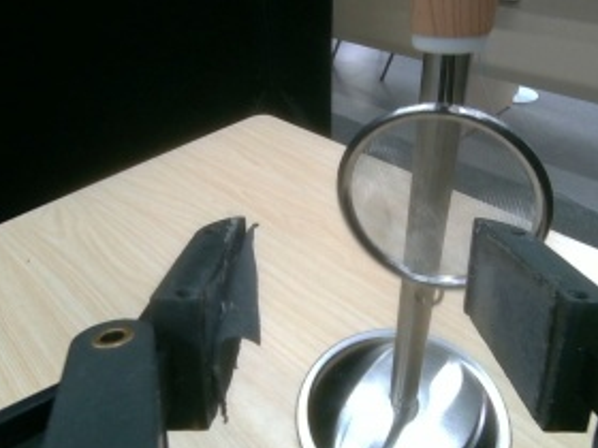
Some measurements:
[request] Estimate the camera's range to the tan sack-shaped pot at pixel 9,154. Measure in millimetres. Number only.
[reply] Tan sack-shaped pot not visible
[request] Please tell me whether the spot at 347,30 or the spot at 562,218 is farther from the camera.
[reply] spot at 347,30
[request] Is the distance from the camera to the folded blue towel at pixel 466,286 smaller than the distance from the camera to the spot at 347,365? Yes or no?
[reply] No folded blue towel in this image
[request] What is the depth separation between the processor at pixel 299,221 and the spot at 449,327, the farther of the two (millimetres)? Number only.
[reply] Not visible
